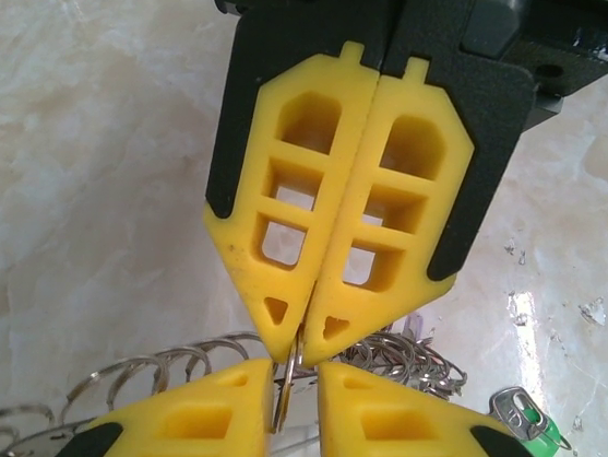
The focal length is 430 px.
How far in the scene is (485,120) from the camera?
76mm

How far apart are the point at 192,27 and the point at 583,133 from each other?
1.051 ft

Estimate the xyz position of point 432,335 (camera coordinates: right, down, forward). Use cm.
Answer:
(7.1, 5.9, 24.0)

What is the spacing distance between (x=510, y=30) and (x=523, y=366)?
21.0 centimetres

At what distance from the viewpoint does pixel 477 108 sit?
0.248 feet

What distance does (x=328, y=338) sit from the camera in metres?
0.09

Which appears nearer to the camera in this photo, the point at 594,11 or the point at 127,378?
the point at 594,11

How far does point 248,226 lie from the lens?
85mm

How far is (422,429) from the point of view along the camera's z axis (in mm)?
70

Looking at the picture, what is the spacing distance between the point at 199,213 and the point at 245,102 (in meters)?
0.21

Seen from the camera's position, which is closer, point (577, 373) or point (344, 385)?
point (344, 385)

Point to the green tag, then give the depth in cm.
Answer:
(543, 447), 21.1 cm

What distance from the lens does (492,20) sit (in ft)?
0.23

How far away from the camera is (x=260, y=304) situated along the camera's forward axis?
0.299ft

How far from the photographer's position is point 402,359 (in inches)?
8.83

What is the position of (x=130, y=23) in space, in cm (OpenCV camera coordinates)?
(-15.3, -18.1, 37.1)

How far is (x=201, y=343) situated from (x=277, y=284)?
0.17 m

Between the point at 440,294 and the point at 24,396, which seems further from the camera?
the point at 24,396
